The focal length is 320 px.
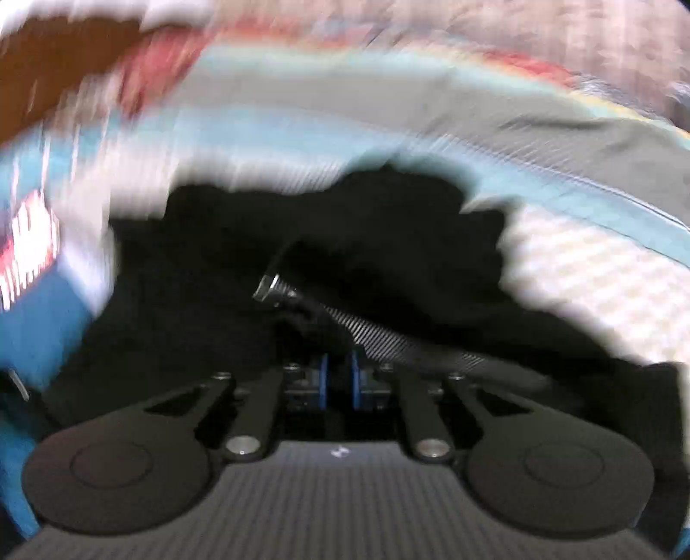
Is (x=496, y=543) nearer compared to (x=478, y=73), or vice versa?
(x=496, y=543)

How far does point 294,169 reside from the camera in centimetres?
44.9

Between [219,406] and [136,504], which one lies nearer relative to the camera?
[136,504]

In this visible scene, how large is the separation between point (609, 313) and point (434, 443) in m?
0.236

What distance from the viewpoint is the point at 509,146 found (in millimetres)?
376

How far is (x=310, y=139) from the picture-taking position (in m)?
0.487

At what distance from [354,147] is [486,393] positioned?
44.7cm

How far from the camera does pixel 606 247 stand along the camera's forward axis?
10.03 inches

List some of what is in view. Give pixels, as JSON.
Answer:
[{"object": "shiny silver-tipped cord", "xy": [275, 289]}]

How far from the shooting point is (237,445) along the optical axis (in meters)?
0.058

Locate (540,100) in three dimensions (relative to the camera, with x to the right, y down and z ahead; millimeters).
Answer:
(329, -332, 407)

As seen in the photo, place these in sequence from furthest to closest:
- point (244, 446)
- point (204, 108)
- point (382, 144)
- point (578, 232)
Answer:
point (204, 108), point (382, 144), point (578, 232), point (244, 446)

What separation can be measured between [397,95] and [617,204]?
1.373 ft

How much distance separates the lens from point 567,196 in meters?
0.311

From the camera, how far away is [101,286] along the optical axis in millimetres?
304

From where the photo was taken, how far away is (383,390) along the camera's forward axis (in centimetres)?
9.6

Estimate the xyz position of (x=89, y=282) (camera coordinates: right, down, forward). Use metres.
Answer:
(-0.327, -0.014, 0.313)

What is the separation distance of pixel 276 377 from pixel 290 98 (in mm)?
685
